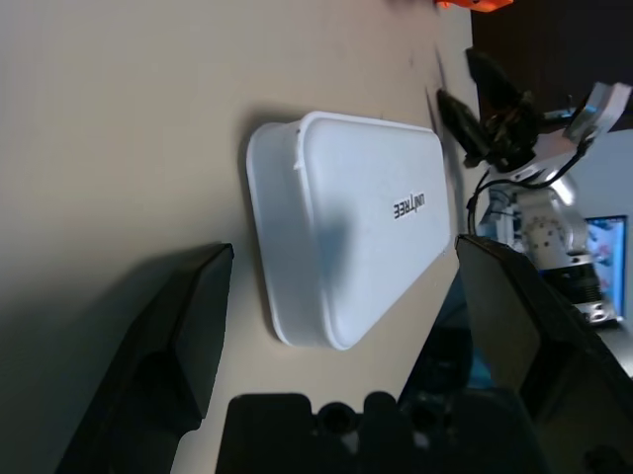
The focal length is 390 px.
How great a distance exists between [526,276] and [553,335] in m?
0.02

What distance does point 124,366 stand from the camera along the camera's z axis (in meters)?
0.07

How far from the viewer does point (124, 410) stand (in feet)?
0.23

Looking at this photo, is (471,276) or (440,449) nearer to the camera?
(440,449)

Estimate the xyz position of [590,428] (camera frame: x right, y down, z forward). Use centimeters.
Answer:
(4.8, 3.3, 6.8)

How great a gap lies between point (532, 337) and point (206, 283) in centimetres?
7.5

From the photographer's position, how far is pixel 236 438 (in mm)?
61

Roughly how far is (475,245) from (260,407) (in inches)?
2.93

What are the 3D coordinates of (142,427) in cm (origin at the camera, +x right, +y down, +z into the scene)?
(-3.4, 3.7, 7.6)

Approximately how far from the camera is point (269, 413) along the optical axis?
65 mm

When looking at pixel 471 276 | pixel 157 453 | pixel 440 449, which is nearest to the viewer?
pixel 440 449

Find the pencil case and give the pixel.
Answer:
(346, 232)

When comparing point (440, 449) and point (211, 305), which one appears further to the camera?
point (211, 305)

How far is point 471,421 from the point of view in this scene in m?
0.06

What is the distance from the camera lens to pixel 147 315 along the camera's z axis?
0.09 m

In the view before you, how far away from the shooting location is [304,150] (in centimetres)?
12.9

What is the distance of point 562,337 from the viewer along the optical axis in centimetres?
7.3

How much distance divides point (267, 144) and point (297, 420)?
9.5cm
